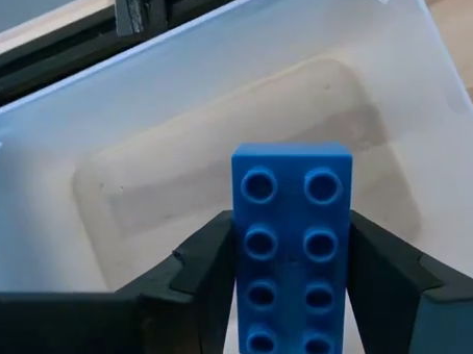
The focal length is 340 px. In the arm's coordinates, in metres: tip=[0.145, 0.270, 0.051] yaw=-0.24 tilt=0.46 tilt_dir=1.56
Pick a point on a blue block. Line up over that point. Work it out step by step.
Blue block: at (290, 241)
Going straight down, the gripper lands at: (289, 228)
Error right in the image ≈ 0.000 m
Error up in the image ≈ -0.002 m
Image right, in the arm's axes = (cos(yaw), sin(yaw)) = (cos(-0.24), sin(-0.24)) = (0.971, -0.238)
Image up, in the arm's axes = (-sin(yaw), cos(yaw)) = (0.238, 0.971)
Move = error right × image right + error up × image up = 0.000 × (0.971, -0.238) + (-0.002) × (0.238, 0.971) = (0.000, -0.002) m
Goal = tip + move = (0.145, 0.270) + (0.000, -0.002) = (0.145, 0.268) m
Distance to move = √(0.000² + (-0.002)²) = 0.002 m
Lined up before moving (within 0.02 m)? 0.002 < 0.02, so yes
